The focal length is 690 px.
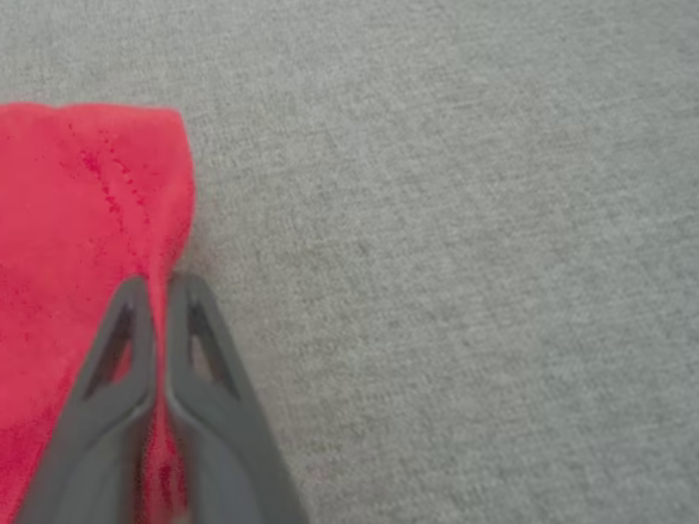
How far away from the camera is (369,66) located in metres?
0.182

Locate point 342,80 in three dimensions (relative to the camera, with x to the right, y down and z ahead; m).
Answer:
(-0.002, -0.046, 0.178)

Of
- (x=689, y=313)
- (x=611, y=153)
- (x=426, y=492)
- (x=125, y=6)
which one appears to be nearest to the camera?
(x=426, y=492)

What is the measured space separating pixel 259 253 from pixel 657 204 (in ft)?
0.263

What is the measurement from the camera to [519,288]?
5.50 inches

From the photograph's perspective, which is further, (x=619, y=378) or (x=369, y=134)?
(x=369, y=134)

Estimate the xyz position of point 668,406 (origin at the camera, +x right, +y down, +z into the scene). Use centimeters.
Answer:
(5.0, 2.3, 12.7)

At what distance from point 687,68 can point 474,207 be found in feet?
0.239

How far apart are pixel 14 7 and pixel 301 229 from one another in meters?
0.144

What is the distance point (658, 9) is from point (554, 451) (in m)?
0.137

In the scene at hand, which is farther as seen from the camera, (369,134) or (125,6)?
(125,6)

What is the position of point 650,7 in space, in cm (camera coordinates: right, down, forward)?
(7.9, -6.9, 20.3)

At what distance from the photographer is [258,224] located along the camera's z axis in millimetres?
146

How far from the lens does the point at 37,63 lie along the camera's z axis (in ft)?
0.606

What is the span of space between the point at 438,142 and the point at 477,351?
0.178 ft

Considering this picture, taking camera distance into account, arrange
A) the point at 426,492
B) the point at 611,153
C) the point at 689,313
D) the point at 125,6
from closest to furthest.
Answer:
the point at 426,492 < the point at 689,313 < the point at 611,153 < the point at 125,6

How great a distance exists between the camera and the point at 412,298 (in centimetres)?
13.7

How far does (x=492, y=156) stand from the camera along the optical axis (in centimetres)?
16.1

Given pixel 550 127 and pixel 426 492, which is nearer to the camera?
pixel 426 492

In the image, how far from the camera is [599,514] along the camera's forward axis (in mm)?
116

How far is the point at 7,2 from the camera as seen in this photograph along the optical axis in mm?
215

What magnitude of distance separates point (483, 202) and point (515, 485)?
0.191 feet

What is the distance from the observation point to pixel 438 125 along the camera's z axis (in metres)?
0.168
